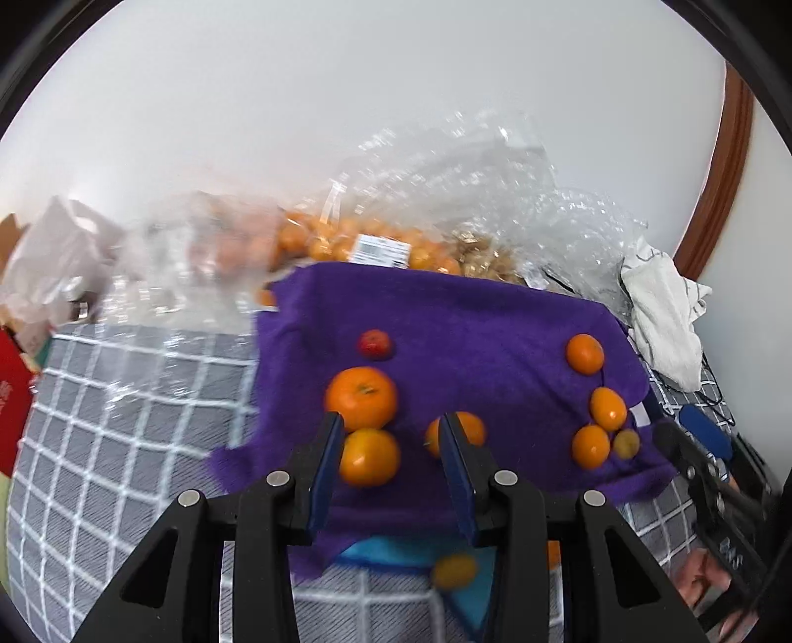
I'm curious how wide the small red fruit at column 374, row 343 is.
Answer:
Probably around 0.026 meters.
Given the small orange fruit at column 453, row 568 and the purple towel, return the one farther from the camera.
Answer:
I think the purple towel.
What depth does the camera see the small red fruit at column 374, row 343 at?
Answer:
The small red fruit at column 374, row 343 sits about 0.226 meters away.
